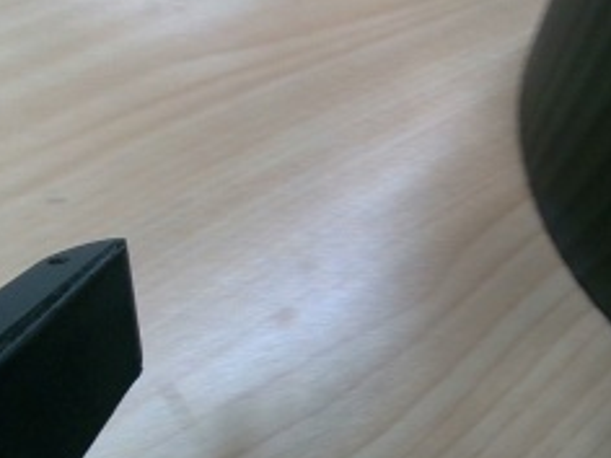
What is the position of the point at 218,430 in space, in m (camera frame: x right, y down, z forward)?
(-0.022, 0.052, 0.147)

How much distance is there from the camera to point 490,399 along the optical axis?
14.7 cm

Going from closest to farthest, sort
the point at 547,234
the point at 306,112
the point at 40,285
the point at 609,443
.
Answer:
the point at 40,285
the point at 609,443
the point at 547,234
the point at 306,112

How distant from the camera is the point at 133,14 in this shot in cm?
20.6

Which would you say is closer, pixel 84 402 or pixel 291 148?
pixel 84 402

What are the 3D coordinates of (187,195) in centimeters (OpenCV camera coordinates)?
(-3.5, -1.0, 17.6)

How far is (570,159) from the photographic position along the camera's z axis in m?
0.146

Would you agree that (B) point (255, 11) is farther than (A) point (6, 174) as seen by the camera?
Yes

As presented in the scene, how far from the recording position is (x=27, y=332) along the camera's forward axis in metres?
0.066

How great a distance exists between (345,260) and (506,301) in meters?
0.048

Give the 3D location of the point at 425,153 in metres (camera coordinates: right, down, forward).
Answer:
(0.039, -0.024, 0.179)

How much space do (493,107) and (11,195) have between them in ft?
0.508

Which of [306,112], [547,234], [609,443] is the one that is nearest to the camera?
[609,443]

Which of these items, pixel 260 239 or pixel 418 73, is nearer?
pixel 260 239

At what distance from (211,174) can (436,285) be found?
7.7 cm

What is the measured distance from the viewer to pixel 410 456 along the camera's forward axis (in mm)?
142

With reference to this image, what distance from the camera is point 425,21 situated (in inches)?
7.98

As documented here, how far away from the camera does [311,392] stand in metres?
0.150

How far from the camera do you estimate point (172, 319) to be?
0.160m

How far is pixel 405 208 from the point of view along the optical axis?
17.1 cm

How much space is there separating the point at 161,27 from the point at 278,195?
79mm

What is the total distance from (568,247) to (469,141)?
4.7cm

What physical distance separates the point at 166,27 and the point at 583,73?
140mm
